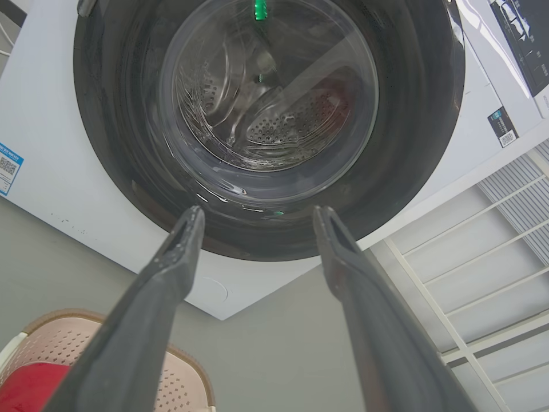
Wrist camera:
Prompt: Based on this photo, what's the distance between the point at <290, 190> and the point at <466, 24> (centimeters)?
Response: 33.3 centimeters

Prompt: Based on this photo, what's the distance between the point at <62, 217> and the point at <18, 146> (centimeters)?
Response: 15.3 centimeters

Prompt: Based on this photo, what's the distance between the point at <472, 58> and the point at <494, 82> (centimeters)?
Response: 5.4 centimeters

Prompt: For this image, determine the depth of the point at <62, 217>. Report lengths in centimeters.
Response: 53.3 centimeters

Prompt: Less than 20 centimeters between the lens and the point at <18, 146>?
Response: no

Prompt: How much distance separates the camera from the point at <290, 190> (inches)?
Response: 19.3 inches

